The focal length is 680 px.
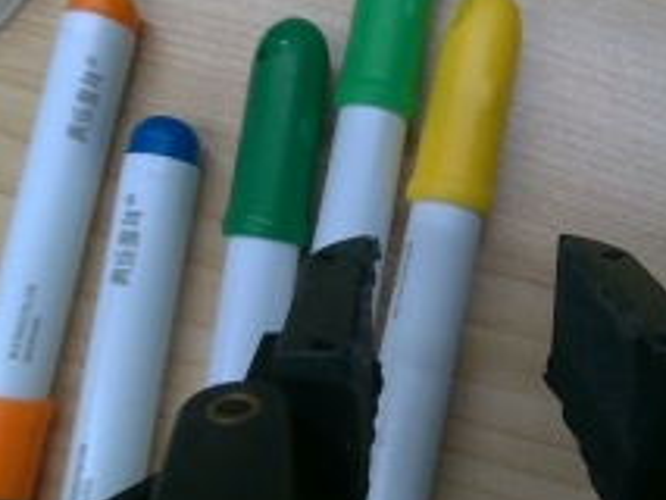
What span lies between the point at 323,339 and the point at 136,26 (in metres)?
0.111

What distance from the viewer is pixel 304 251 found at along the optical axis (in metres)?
0.141

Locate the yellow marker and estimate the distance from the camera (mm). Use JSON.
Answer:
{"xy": [436, 289], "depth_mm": 130}

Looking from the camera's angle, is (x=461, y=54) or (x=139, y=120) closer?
(x=461, y=54)

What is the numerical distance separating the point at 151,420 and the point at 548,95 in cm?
10.7

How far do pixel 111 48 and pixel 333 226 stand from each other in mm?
63

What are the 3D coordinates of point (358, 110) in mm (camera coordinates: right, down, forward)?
(5, -28, 135)

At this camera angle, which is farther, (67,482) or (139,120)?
(139,120)

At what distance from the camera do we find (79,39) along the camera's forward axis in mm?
148

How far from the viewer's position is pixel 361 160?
0.439 feet

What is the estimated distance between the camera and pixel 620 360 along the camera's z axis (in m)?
0.073

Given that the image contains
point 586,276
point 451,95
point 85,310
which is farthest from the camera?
point 85,310

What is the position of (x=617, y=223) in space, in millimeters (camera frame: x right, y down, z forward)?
(60, -6, 137)

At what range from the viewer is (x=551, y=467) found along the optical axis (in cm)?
13.3

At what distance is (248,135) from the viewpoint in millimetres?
138

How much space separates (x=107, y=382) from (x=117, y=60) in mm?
68

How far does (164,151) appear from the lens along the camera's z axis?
0.465 feet

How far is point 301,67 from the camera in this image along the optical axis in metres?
0.138
